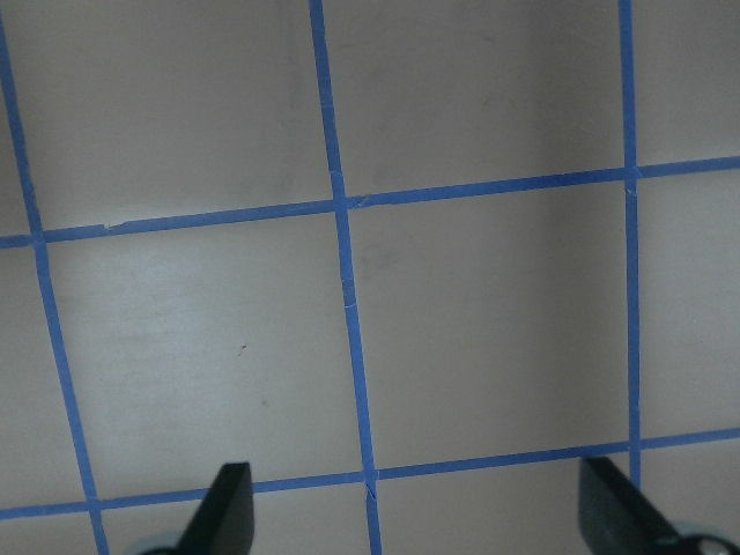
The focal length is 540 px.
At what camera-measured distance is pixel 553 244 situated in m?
0.445

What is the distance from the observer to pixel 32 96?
41.5 centimetres

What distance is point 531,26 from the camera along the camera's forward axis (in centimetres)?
41.6

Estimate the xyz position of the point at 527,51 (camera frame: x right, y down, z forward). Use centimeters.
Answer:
(12.1, -17.6, 41.9)

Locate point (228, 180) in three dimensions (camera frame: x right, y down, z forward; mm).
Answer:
(-115, -77, 429)

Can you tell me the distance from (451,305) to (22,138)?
367 millimetres

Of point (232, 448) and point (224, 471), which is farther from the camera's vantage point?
point (232, 448)

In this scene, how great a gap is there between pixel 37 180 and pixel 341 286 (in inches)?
10.06

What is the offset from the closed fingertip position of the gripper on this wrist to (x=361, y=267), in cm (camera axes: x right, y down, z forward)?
(-2.1, -6.6, 28.4)

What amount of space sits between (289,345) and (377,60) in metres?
0.240

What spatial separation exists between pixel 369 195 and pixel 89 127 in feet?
0.739

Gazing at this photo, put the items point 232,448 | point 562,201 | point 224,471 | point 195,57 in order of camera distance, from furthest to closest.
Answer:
point 232,448
point 562,201
point 195,57
point 224,471

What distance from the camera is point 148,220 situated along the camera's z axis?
43.3 centimetres

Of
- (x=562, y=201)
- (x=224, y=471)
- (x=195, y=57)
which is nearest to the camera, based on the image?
(x=224, y=471)

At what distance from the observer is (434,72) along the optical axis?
0.419 meters

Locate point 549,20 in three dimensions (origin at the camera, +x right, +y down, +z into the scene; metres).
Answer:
(0.137, -0.199, 0.415)

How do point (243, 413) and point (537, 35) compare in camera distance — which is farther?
point (243, 413)

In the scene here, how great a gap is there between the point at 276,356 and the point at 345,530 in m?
0.173

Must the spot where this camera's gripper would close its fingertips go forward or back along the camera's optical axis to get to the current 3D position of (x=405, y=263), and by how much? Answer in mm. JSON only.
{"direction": "forward", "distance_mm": 285}

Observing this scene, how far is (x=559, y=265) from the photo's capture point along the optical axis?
448mm

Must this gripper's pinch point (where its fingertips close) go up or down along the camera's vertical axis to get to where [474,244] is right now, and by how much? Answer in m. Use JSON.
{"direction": "up", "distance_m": 0.085}

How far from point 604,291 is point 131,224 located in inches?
15.50

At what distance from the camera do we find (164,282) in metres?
0.442

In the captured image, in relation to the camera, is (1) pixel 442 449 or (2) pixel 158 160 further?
(1) pixel 442 449

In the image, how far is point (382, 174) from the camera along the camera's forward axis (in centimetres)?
43.2

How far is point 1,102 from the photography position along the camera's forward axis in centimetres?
41.5

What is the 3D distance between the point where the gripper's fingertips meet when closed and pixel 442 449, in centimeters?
33.1
